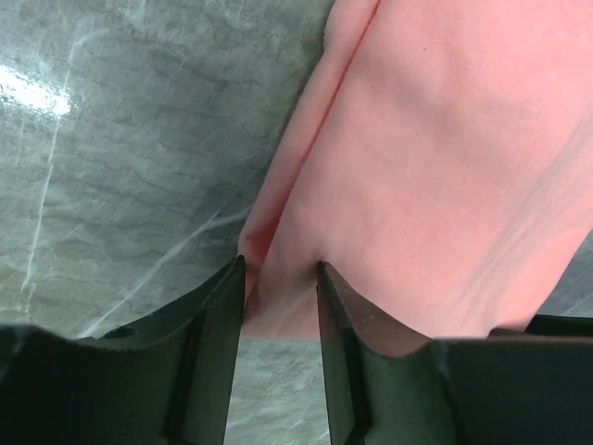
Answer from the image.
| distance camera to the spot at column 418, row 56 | 0.120 m |
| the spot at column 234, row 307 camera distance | 0.122 m |
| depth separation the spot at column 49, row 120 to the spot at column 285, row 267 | 0.030 m |
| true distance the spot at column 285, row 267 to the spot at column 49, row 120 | 0.093 m |
